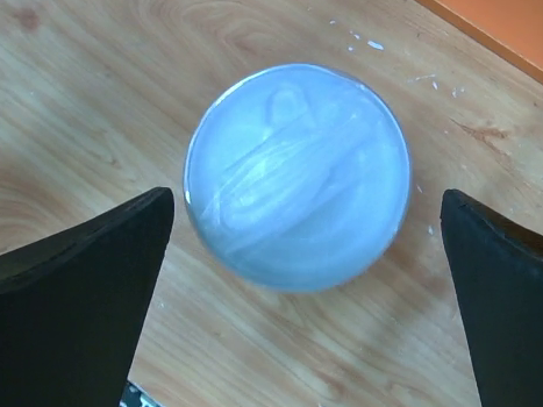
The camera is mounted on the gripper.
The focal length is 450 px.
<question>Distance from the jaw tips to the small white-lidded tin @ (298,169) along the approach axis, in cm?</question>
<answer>It's 0.7 centimetres.</answer>
